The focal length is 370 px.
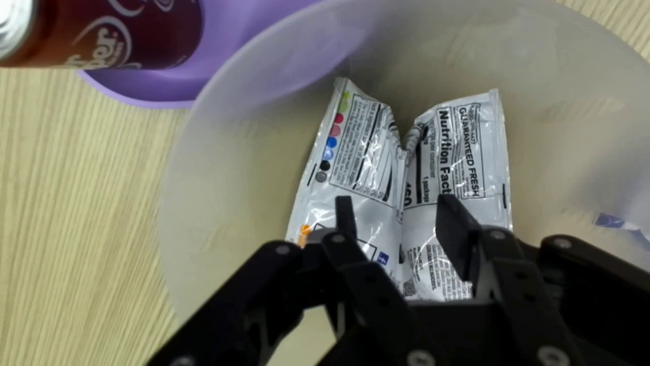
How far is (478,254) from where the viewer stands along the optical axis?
4.74 inches

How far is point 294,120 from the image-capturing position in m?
0.21

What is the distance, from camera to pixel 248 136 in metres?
0.18

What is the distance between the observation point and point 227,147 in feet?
0.55

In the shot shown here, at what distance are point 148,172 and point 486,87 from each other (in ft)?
0.71

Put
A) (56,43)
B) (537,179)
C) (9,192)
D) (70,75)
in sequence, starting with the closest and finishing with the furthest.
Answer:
(56,43), (537,179), (70,75), (9,192)

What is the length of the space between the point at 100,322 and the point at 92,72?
0.19m

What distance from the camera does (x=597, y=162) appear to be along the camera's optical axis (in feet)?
0.66

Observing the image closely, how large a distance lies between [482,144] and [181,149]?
0.14m

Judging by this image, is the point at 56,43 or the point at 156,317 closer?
the point at 56,43

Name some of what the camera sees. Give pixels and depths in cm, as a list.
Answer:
- packet (391, 214): 18.7 cm

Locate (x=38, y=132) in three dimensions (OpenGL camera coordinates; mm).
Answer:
(-197, 32, -252)

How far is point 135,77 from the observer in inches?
8.73

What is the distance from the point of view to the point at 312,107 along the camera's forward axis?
0.666 feet

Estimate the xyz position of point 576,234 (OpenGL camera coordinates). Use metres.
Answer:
(0.142, -0.032, -0.212)

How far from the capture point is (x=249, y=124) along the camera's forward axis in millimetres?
174

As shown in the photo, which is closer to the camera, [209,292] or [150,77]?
[209,292]

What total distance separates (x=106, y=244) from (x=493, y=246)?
0.26 metres
